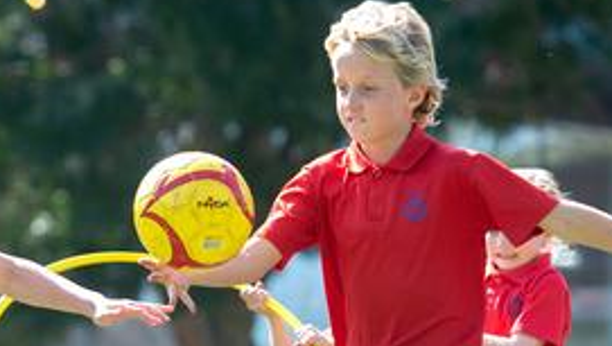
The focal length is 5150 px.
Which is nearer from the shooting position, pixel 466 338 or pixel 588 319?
pixel 466 338

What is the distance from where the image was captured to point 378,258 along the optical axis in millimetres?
15879

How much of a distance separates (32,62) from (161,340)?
7.62m

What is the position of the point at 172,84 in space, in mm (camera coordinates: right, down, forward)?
(-888, -587, 34345)

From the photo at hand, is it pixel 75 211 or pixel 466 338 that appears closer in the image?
pixel 466 338

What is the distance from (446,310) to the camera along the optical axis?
15858mm

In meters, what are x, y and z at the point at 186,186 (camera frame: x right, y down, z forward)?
(-0.39, 0.04, 16.78)

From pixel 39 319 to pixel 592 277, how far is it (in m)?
8.81

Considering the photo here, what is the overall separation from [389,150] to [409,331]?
66 cm

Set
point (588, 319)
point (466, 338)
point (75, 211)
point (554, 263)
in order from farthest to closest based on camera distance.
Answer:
point (588, 319)
point (75, 211)
point (554, 263)
point (466, 338)

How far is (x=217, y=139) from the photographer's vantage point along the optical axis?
35.5 metres

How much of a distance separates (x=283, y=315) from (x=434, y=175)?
2.45m

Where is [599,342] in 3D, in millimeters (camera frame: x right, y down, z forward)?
(2484, 1433, 43509)

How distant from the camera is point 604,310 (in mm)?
43606

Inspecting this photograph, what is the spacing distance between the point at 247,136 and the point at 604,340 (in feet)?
27.6

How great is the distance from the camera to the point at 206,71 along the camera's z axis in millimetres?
33654

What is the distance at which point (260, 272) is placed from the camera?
16315mm

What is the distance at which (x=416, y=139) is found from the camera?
16.2 metres

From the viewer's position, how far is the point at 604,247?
15.9 meters

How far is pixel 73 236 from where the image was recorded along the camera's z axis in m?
34.1

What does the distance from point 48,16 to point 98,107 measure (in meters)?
1.81

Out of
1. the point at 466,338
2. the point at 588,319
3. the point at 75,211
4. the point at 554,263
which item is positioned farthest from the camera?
the point at 588,319

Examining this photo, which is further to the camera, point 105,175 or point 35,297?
point 105,175
